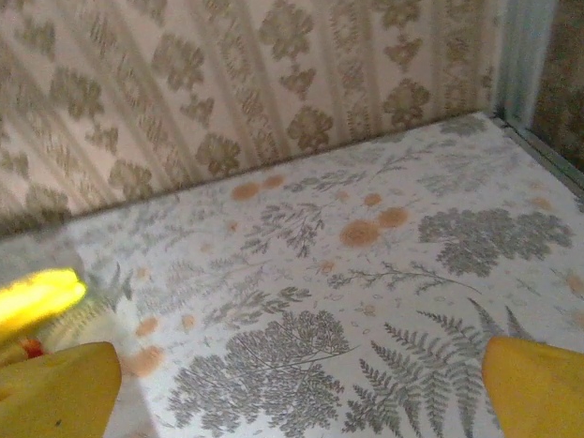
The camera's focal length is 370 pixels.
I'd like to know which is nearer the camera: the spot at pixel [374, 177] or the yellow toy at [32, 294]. The yellow toy at [32, 294]
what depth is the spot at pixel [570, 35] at About 393mm
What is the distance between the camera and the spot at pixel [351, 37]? About 457mm
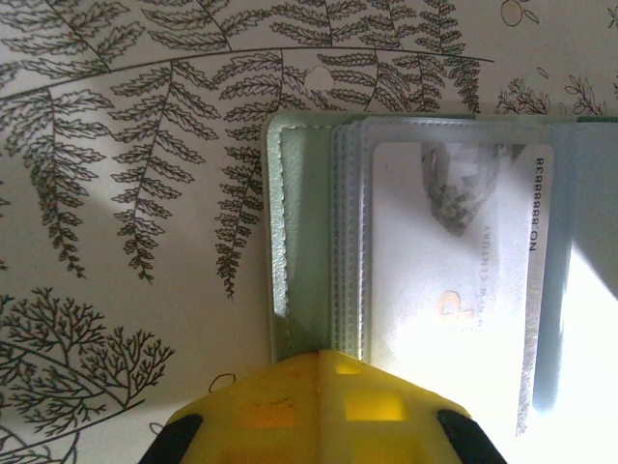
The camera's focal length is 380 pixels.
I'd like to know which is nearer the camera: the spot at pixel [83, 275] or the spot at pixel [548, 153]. The spot at pixel [83, 275]
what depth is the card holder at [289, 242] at About 84mm
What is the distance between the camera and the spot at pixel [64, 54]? About 70mm
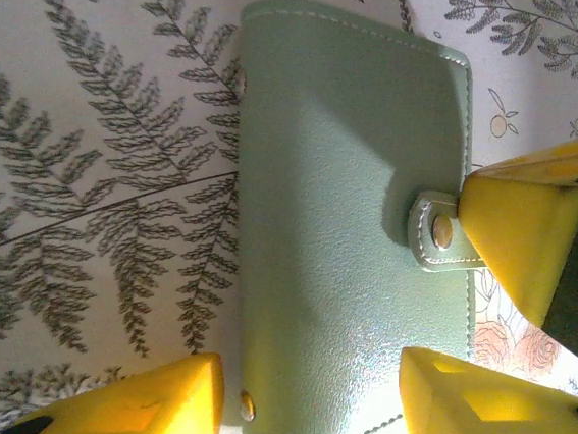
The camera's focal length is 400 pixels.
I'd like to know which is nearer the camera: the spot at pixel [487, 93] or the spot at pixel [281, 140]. The spot at pixel [281, 140]
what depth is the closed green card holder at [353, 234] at About 91mm
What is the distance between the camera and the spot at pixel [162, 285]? About 92mm
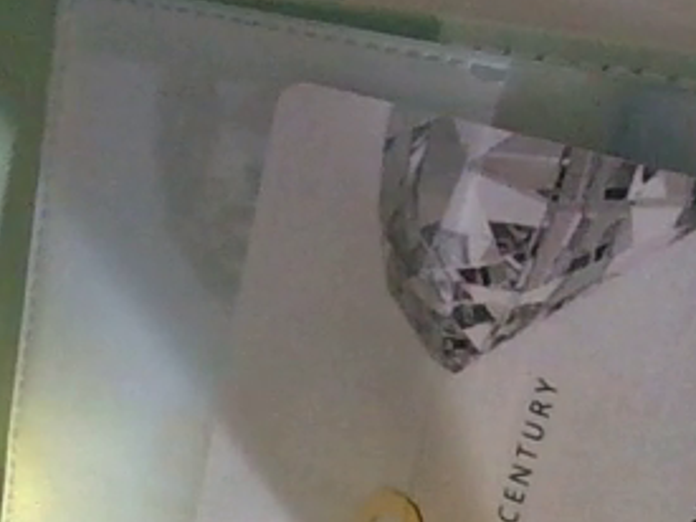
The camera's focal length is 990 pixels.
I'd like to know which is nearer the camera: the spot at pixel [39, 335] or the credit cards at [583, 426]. The credit cards at [583, 426]
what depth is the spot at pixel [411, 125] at About 95mm
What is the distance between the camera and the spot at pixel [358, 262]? About 98mm
